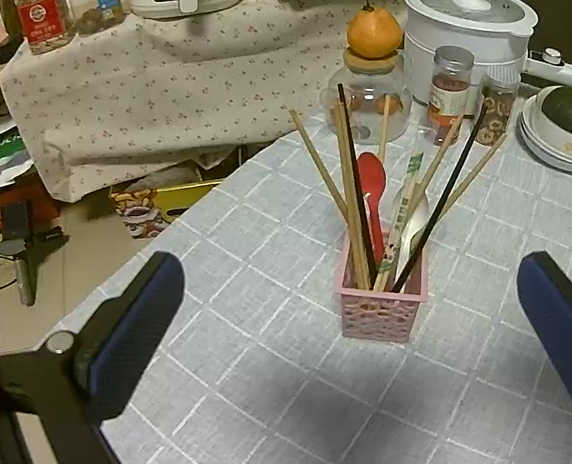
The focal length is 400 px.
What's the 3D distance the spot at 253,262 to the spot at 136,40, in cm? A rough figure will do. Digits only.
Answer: 45
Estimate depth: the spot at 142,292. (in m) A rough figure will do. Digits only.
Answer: 0.10
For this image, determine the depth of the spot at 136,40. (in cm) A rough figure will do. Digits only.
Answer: 61
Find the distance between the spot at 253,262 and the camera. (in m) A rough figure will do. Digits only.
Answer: 0.47
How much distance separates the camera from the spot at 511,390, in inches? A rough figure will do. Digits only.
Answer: 13
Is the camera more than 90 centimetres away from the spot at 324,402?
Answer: no
